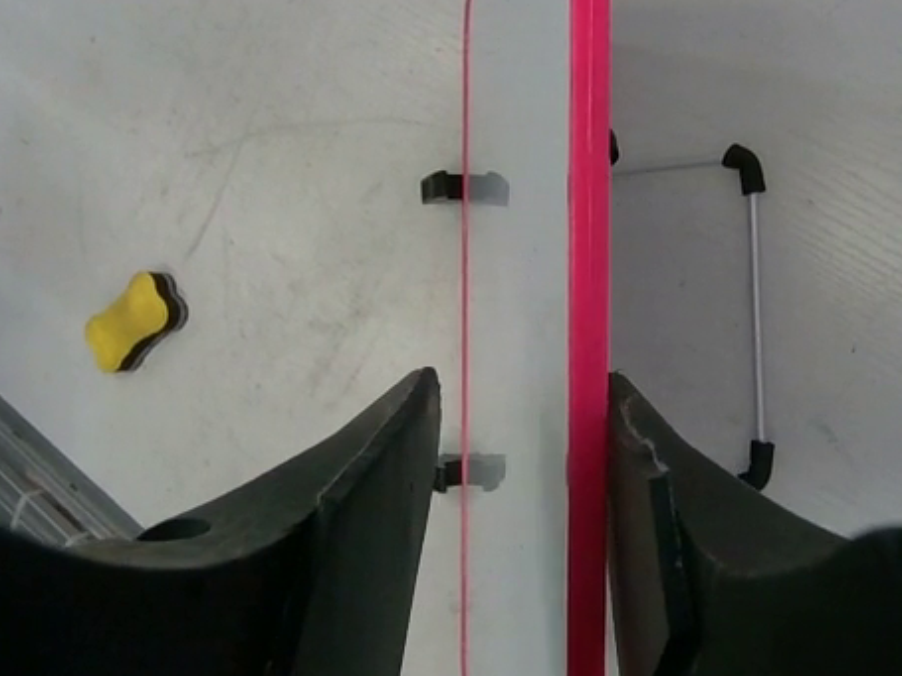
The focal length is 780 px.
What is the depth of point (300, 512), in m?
0.082
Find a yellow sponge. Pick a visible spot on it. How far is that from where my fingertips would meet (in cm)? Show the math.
Where the fingertips would meet: pixel (516, 387), depth ≈ 14.9 cm
Yellow sponge: pixel (149, 310), depth ≈ 48.1 cm
Forward = object depth − fingertip depth = 48.1 − 14.9 = 33.2 cm
Right of the fingertips ≈ -24.3 cm
Down from the fingertips ≈ -1.1 cm
Total distance = √(forward² + right² + down²) = √(33.2² + (-24.3)² + (-1.1)²) = 41.2 cm
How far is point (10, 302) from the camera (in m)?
0.557
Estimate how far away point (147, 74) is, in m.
0.503
